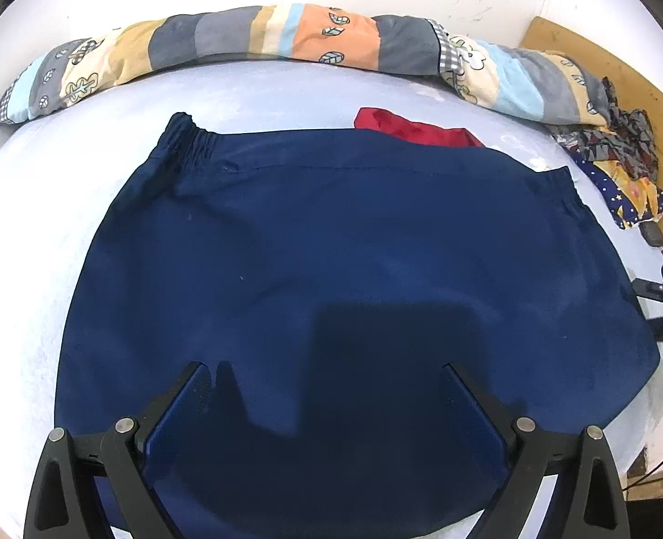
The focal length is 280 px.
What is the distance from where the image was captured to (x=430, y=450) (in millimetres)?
118

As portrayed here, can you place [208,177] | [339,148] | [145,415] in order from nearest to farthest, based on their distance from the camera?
[145,415], [208,177], [339,148]

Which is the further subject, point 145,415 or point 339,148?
point 339,148

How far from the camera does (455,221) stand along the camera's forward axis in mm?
210

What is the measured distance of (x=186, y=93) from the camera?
34.8 cm

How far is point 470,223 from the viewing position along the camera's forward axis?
0.210 meters

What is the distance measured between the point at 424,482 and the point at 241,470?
0.093m

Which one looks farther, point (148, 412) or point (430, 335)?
point (430, 335)

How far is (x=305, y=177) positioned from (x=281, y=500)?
222mm

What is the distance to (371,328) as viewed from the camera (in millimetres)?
157

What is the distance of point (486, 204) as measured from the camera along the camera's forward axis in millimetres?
227

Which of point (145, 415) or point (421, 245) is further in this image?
point (421, 245)

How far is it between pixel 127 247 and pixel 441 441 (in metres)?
0.229

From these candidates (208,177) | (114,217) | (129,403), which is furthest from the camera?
(208,177)

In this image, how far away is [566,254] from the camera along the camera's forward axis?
21.2cm

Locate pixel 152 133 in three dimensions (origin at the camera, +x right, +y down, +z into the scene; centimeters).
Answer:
(-22.0, -17.3, 26.9)

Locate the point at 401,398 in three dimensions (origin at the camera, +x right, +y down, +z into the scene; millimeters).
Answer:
(38, 68, 135)

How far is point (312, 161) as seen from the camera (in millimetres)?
230

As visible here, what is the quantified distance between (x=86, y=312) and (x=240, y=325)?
105 mm

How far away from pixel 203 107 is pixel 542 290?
0.440 m

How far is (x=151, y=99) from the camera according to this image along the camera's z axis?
338 millimetres

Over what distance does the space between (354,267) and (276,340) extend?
0.068 m

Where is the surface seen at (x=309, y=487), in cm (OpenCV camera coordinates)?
(-1.0, 10.3, 10.4)
